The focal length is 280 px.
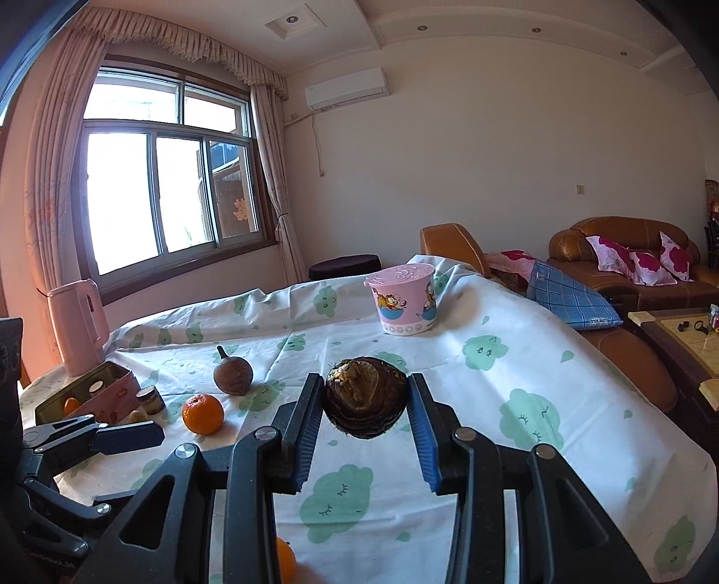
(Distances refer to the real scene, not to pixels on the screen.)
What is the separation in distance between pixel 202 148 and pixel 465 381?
2312 mm

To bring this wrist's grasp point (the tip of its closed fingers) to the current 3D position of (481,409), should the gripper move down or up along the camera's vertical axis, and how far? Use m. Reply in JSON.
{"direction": "down", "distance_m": 0.048}

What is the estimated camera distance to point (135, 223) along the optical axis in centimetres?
117.3

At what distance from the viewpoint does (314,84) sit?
2.10m

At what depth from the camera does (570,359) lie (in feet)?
0.56

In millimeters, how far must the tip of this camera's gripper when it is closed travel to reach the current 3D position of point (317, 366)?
223

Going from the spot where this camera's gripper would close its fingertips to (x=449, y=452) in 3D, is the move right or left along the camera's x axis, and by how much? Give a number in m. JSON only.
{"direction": "right", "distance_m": 0.025}

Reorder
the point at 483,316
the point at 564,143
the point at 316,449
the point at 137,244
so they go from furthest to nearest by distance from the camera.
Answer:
the point at 564,143 → the point at 137,244 → the point at 483,316 → the point at 316,449

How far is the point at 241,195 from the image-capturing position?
217.4 cm

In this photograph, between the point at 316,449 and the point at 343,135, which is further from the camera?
the point at 343,135

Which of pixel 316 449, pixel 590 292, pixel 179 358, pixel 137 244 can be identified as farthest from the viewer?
pixel 137 244

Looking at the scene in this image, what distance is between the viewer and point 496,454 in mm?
66

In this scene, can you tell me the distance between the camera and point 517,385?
198mm

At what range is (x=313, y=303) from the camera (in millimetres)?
493

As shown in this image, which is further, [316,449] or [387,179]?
[387,179]

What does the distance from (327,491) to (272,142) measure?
106.13 inches

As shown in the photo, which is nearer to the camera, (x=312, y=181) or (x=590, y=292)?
(x=590, y=292)

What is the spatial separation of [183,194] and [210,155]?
0.42 metres

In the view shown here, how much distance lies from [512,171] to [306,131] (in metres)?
2.01

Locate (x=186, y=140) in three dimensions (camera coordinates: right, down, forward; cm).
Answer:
(-131.7, -126.9, 146.3)

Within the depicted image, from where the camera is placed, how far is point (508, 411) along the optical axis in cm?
19.0

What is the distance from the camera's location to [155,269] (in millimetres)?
1306

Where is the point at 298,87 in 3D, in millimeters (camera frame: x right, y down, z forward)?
(-672, -2340, 2148)

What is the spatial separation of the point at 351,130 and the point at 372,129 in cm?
20.6

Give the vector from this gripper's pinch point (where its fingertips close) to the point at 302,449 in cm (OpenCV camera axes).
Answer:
(-2.0, 0.6, -5.3)

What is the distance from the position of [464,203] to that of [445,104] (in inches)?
38.59

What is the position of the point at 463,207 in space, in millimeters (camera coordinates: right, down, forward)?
(893, -908, 2219)
